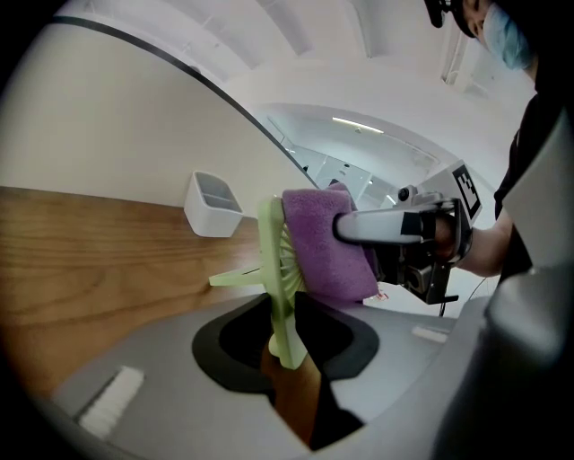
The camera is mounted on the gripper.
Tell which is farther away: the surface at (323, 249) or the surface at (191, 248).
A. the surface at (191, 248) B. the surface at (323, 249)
A
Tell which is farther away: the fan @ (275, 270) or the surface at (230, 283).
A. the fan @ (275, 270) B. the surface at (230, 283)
B
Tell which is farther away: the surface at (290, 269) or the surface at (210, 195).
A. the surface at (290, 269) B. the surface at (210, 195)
B
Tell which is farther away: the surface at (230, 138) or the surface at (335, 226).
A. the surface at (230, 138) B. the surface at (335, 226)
A
